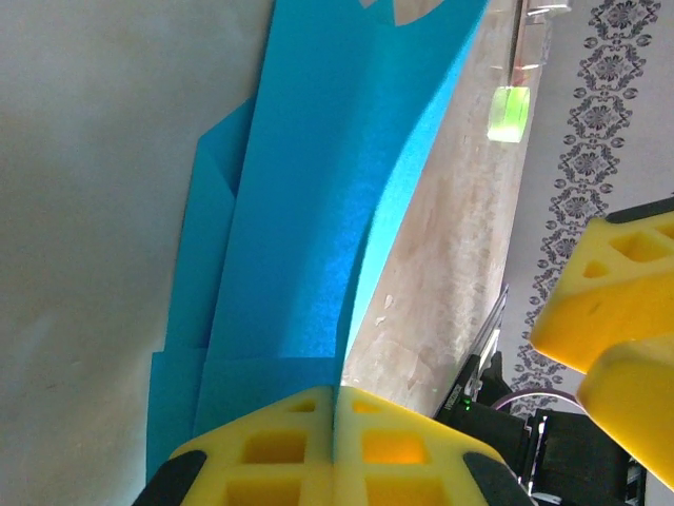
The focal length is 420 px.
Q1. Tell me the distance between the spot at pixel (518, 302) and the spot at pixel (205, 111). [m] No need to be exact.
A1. Approximately 0.65 m.

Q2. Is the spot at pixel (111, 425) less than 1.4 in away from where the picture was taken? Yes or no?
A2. No.

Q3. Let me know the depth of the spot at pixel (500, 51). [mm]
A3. Approximately 286 mm.

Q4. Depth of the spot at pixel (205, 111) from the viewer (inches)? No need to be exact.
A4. Approximately 3 in.

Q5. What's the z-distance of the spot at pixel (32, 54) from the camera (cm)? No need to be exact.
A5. Approximately 5 cm.

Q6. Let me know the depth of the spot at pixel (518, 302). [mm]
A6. Approximately 640 mm.

